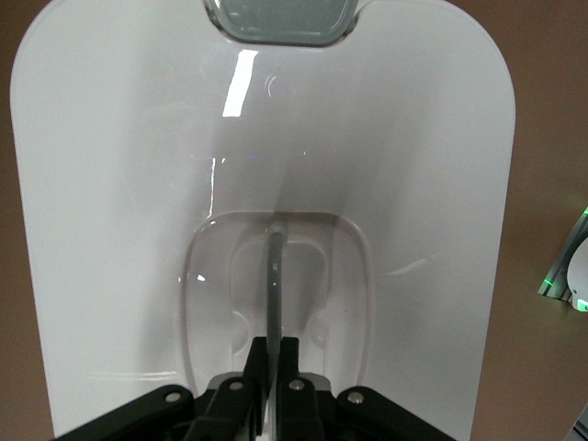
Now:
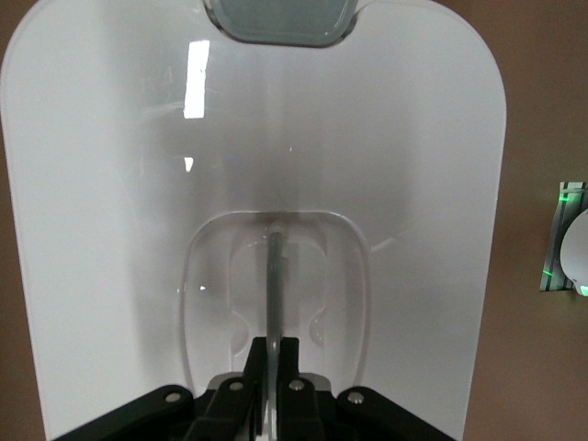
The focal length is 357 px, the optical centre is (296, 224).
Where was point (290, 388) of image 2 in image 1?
on the gripper
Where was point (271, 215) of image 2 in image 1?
moved
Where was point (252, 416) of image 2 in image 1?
on the gripper
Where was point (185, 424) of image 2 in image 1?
on the gripper
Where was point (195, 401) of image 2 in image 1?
on the gripper
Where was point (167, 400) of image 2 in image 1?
on the gripper
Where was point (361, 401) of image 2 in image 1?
on the gripper
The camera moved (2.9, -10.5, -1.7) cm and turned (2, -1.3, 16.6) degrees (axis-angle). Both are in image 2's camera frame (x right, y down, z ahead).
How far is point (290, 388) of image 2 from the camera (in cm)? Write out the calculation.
Same point in image 1: it moves with the camera, so can't triangulate
Estimated depth ≈ 11.7 cm
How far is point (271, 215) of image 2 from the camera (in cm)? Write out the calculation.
Same point in image 1: it moved, so can't triangulate
Estimated depth ≈ 18.5 cm
